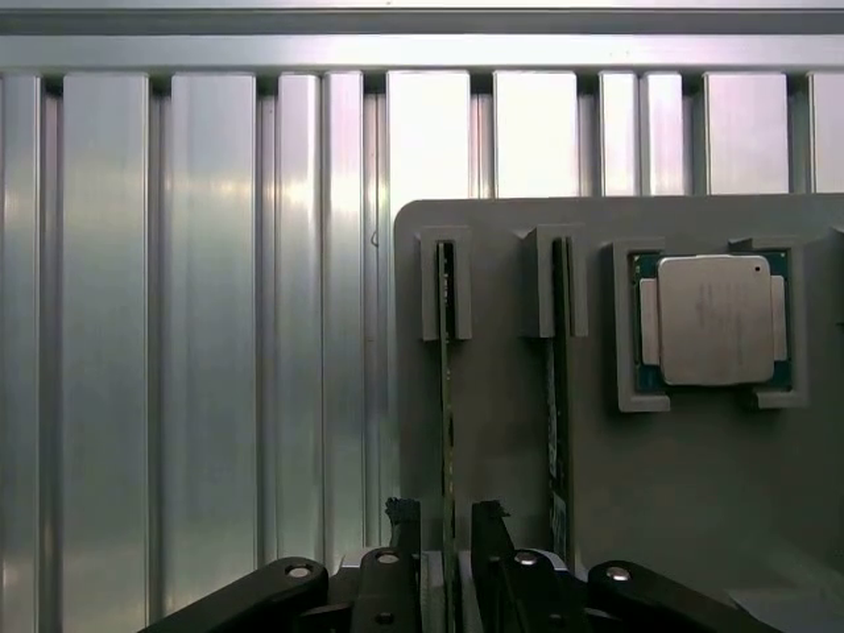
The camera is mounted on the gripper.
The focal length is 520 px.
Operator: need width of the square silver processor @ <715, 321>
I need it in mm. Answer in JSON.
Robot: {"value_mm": 38}
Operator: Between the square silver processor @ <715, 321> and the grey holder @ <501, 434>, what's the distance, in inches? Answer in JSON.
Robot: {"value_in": 3.2}
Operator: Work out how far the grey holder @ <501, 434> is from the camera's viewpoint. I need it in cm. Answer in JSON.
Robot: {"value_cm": 18.2}
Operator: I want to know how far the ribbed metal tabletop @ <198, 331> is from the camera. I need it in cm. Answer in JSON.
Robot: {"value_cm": 18.8}
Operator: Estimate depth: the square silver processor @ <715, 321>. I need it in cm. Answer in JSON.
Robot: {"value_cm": 17.0}
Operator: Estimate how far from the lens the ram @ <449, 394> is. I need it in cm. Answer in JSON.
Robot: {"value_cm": 16.7}
